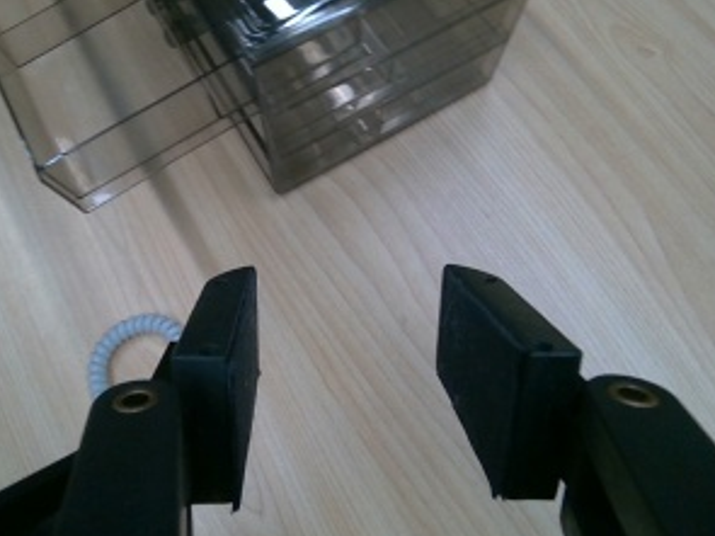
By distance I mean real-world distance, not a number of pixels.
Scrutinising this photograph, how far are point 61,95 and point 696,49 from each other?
0.356 m

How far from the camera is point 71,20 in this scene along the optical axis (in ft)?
0.983

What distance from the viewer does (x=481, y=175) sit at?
0.923 ft

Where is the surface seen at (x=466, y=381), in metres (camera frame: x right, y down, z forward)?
(0.018, 0.019, 0.091)

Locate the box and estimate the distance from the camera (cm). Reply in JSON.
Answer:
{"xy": [362, 54], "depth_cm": 20.4}

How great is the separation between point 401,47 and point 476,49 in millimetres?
56

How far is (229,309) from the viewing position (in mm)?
84

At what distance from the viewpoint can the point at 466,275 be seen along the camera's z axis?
0.315ft

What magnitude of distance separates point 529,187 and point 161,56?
0.711ft

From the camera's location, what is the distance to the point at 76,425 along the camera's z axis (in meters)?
0.233

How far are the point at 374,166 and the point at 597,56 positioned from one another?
0.463ft

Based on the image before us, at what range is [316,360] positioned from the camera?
249mm

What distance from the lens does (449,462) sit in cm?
24.0

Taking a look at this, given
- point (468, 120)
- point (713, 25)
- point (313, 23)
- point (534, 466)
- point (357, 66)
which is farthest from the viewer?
point (713, 25)

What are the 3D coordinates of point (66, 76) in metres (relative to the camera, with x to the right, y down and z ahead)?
(-0.168, -0.111, 0.288)

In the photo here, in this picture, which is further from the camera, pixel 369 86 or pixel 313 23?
pixel 369 86

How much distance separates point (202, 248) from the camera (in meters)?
0.262

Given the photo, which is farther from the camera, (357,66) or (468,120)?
(468,120)
